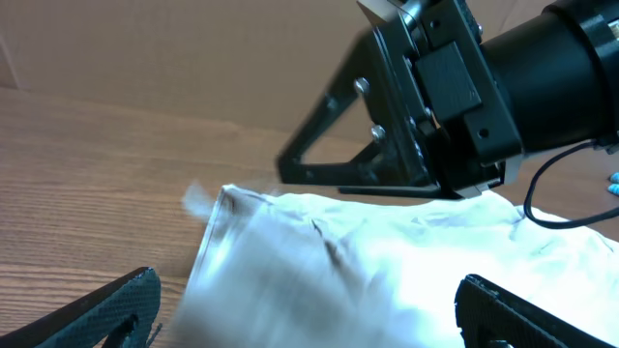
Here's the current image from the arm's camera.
The cloth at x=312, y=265 has a depth from the camera of thirteen inches.
